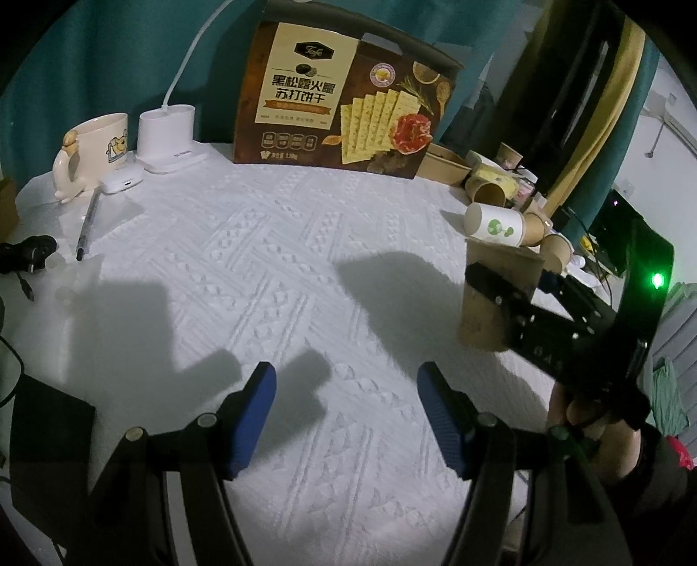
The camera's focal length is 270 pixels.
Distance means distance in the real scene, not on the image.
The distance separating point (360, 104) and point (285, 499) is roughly 44.0cm.
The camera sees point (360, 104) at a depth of 31.4cm.
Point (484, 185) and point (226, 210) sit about 46.4cm from each other.
